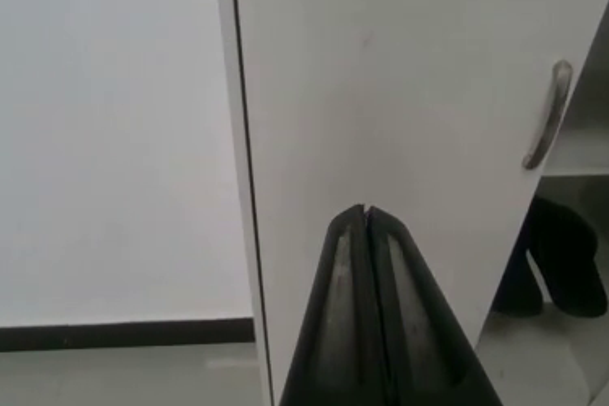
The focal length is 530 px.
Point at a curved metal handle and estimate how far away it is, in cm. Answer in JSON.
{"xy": [561, 70], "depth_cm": 41.1}
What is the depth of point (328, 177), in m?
0.47
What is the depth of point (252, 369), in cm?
109.8
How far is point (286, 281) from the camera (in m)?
0.56
